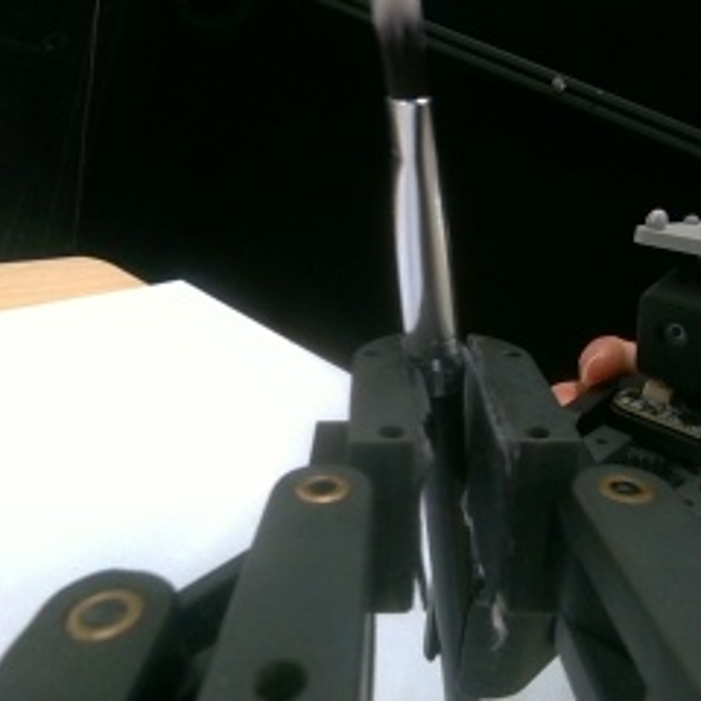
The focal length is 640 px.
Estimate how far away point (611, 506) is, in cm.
6.7
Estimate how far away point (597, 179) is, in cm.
103.1
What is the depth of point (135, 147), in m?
1.422
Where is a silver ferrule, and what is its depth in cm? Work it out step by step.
Position in the image: (422, 238)
Edge pixels: (408, 101), (434, 369)
Size in pixels = sqrt((434 - 408)^2 + (369 - 101)^2) = 269 px
Real size: about 3.9 cm
Distance from the camera = focal length * real size / size in pixels = 640 * 3.9 / 269 = 9.3 cm
